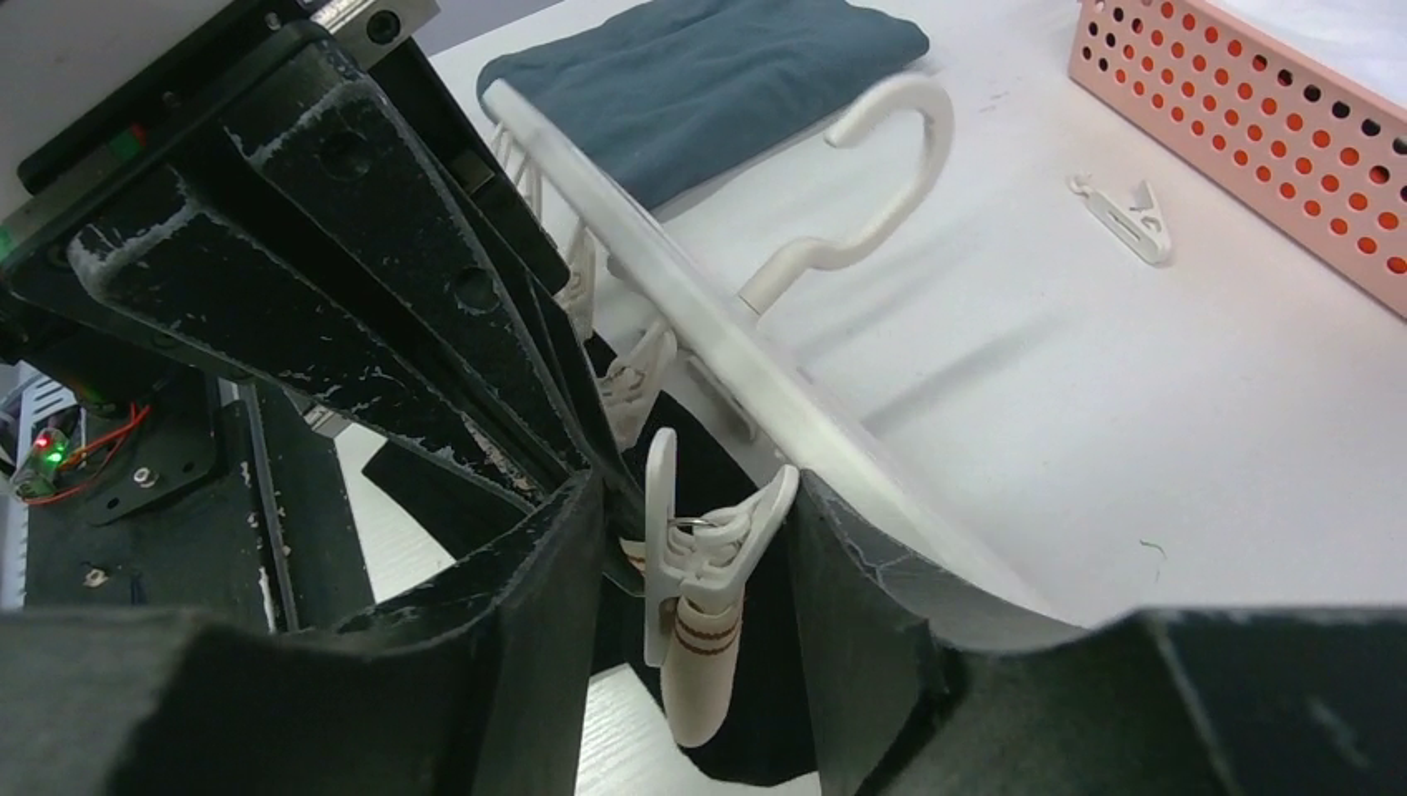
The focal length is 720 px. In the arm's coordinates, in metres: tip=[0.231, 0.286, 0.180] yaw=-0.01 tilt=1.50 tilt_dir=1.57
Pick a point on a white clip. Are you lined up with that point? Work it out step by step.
White clip: at (1135, 223)
Where the gripper would land if lowered vertically: (745, 674)
Gap right in the picture ≈ 0.213 m
Gap up in the picture ≈ 0.219 m
Picture right, in the arm's axes = (cos(yaw), sin(yaw)) = (cos(-0.01), sin(-0.01)) = (1.000, -0.010)
Picture up, in the arm's axes = (-sin(yaw), cos(yaw)) = (0.010, 1.000)
Move = gap right × picture right + gap up × picture up = 0.213 × (1.000, -0.010) + 0.219 × (0.010, 1.000) = (0.215, 0.217) m
Goal = tip + move = (0.231, 0.286) + (0.215, 0.217) = (0.446, 0.503) m
Distance to move = √(0.215² + 0.217²) = 0.305 m
Lined up (within 0.02 m)? 0.305 ≥ 0.02, so no
